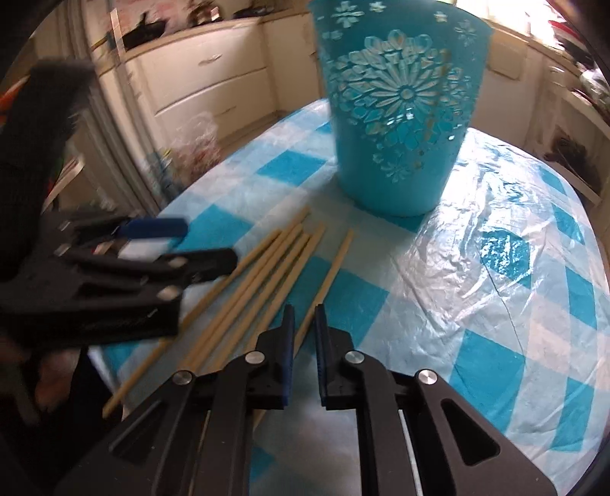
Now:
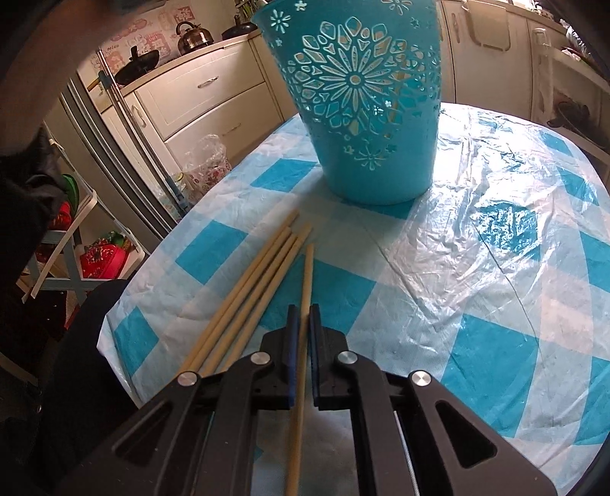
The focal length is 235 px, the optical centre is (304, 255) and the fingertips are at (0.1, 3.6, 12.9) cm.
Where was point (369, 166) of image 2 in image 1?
[393, 178]
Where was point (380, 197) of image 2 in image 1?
[395, 209]
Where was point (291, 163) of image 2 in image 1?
[299, 156]
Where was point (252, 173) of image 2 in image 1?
[258, 160]
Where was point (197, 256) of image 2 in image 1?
[195, 243]
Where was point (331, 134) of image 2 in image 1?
[363, 139]
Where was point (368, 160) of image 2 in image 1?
[394, 171]
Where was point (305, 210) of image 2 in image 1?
[317, 209]
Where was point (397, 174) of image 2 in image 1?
[416, 190]
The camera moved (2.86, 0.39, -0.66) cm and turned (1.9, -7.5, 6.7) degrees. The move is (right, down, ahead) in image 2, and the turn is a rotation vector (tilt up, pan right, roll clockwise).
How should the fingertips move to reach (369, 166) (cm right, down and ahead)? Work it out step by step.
Match in image 1: (393, 178)
Lens distortion: small
With the camera's turn undone = (393, 178) rotated by (-1.9, 7.5, -6.7) degrees = (419, 170)
Shift in x = 419 - 369 = 50 px
Pixels from centre = 419 - 304 = 115 px
Depth = (focal length * move right - pixels from centre * move ahead) / shift = (235 * 2.86 - 115 * (-0.66)) / 50 = (672.1 - (-75.9)) / 50 = 748 / 50 = 15.0 cm
Right of the camera ≈ 4.5 cm
Down from the camera ≈ -6.1 cm
From the fingertips = (right, down, depth) - fingertips = (4.5, -6.1, 15.0) - (0.1, 3.6, 12.9) = (4.4, -9.7, 2.1) cm
Between the fingers? no
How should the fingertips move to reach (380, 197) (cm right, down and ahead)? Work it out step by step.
Match in image 1: (395, 209)
Lens distortion: small
With the camera's turn undone = (395, 209) rotated by (-1.9, 7.5, -6.7) degrees = (426, 202)
Shift in x = 426 - 380 = 46 px
Pixels from centre = 426 - 304 = 122 px
Depth = (focal length * move right - pixels from centre * move ahead) / shift = (235 * 2.86 - 122 * (-0.66)) / 46 = (672.1 - (-80.52)) / 46 = 752.62 / 46 = 16.4 cm
Right of the camera ≈ 5.6 cm
Down from the camera ≈ -4.3 cm
From the fingertips = (right, down, depth) - fingertips = (5.6, -4.3, 16.4) - (0.1, 3.6, 12.9) = (5.5, -7.9, 3.5) cm
Between the fingers? no
